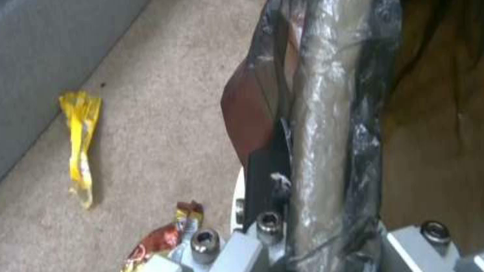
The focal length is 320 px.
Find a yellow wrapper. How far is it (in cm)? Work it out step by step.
Location: (80, 108)
Opposite edges: (80, 91), (80, 199)
Size in the image = 199 - 91 = 108 px
True size ≈ 16.4 cm
Depth = focal length · true size / size in the image = 320 · 16.4 / 108 = 48.6 cm
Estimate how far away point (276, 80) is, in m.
0.152
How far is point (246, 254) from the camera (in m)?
0.092
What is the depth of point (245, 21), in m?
0.729
